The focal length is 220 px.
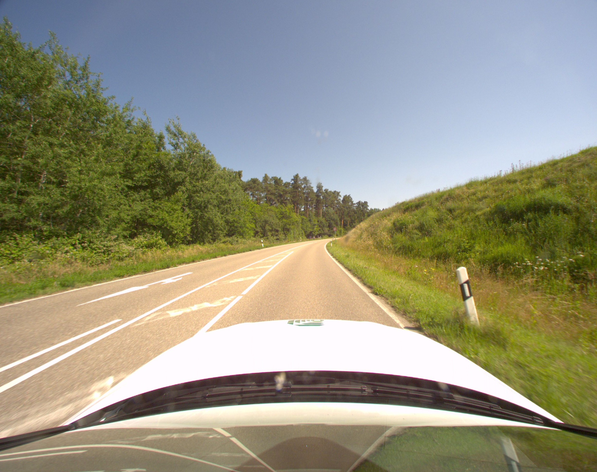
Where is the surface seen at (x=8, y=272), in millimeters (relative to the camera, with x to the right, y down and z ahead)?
(-11593, 1484, 8807)

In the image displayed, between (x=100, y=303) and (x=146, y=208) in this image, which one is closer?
(x=100, y=303)

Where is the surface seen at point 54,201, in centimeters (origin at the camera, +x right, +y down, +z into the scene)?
(-1333, -175, 1202)

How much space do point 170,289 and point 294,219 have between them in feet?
167

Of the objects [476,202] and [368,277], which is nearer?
[368,277]

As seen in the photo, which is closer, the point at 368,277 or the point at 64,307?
the point at 64,307

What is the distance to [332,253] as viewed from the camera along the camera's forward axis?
58.5ft

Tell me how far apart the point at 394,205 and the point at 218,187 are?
26.6 m

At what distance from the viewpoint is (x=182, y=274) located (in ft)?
29.9

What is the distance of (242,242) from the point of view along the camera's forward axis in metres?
34.8

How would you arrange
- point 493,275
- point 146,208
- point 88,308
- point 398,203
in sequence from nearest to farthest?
point 88,308
point 493,275
point 146,208
point 398,203

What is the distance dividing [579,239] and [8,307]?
1769cm

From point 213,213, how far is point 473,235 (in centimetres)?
2338

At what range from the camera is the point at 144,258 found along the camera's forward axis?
49.0 feet

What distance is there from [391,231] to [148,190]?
94.5ft

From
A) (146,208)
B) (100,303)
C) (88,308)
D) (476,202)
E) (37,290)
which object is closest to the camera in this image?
(88,308)

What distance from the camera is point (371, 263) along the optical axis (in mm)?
11858

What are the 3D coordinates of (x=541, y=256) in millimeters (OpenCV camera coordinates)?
(9496, 855, 8869)

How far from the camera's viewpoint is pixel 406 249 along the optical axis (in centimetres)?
1713

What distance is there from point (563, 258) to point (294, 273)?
9970 millimetres

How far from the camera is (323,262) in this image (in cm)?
1291

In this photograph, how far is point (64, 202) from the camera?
12152mm

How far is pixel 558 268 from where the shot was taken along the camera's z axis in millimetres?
8109
